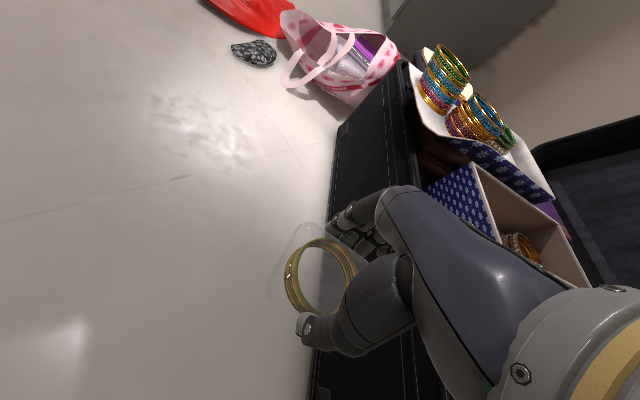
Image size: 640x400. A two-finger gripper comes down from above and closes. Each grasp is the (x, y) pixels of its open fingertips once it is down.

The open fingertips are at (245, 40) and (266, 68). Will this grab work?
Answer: Yes

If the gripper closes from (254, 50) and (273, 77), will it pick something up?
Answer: No

